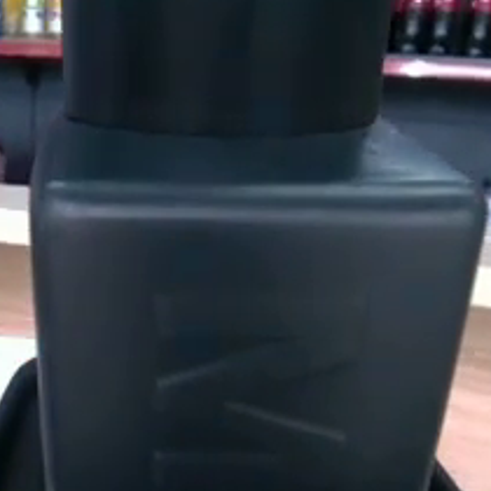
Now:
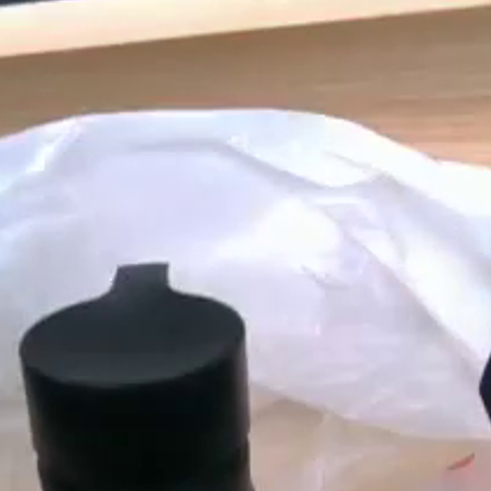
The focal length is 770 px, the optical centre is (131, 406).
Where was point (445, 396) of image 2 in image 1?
out of view
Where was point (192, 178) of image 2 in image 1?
out of view
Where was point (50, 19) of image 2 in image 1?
hidden
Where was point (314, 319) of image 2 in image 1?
out of view
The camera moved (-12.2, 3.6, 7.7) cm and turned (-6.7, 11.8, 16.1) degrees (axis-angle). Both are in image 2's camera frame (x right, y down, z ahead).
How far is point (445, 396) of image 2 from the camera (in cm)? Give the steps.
In image 1: out of view, so can't triangulate
Depth by eye: about 21.4 cm
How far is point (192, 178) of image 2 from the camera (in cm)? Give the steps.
In image 1: out of view, so can't triangulate
Depth by eye: about 17.4 cm
